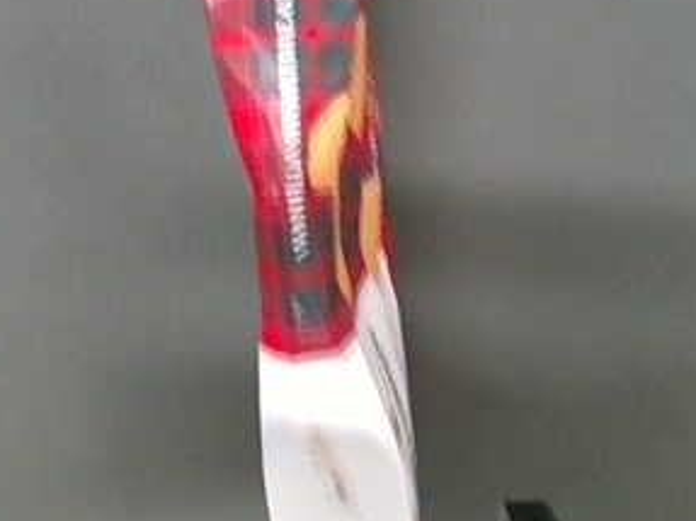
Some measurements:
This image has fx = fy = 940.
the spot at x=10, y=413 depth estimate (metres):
0.37
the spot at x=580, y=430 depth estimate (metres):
0.37
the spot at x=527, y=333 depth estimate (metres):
0.36
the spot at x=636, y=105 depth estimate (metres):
0.34
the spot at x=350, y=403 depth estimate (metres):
0.27
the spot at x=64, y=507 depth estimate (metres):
0.38
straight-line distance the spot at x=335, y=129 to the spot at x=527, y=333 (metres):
0.15
